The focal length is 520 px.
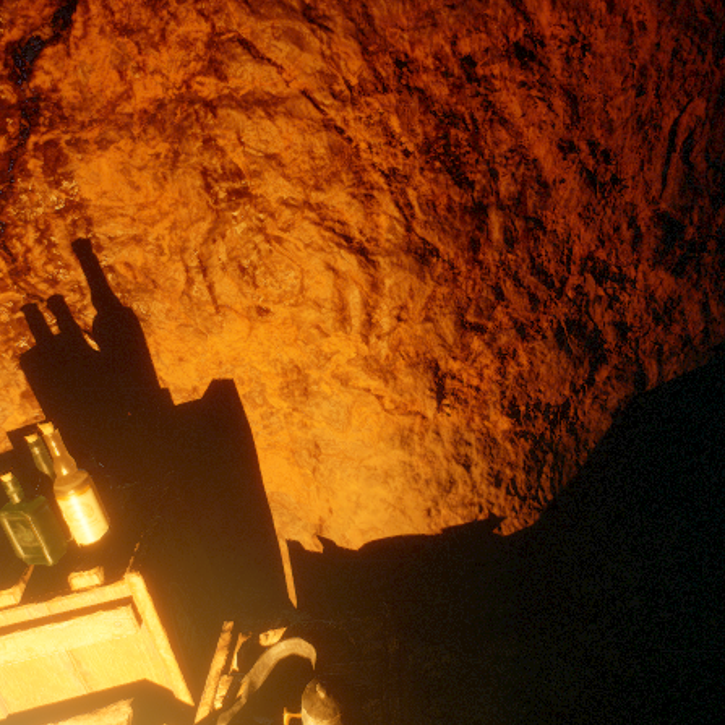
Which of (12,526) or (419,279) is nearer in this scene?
(12,526)

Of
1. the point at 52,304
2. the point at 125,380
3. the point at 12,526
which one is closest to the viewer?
the point at 12,526

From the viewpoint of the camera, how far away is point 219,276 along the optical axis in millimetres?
2112

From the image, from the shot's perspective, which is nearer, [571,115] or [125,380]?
[571,115]

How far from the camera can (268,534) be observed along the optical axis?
2680 mm

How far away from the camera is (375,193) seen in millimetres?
1988

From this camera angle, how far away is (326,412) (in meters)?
2.29

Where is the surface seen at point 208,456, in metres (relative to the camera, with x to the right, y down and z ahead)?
(-0.77, 0.46, 2.54)

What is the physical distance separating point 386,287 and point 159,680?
5.37 feet

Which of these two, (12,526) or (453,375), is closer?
(12,526)

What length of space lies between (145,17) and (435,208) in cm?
127

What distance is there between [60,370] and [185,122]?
1.24 metres

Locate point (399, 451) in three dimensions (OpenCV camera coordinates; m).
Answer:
(0.15, 0.38, 2.25)

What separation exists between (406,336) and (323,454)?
666 millimetres

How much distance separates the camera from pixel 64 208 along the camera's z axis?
6.62 ft

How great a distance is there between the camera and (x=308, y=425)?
2362 millimetres

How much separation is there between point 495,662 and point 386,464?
89 cm

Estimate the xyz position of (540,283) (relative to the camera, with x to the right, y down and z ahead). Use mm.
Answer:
(810, -369, 2433)

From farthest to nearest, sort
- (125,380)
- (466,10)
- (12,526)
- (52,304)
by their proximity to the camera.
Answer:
(125,380) > (52,304) > (466,10) > (12,526)

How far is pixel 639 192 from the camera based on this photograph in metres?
2.53

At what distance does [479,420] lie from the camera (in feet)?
7.79

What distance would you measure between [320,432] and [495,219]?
3.93 feet

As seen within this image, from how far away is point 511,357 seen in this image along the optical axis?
96.2 inches
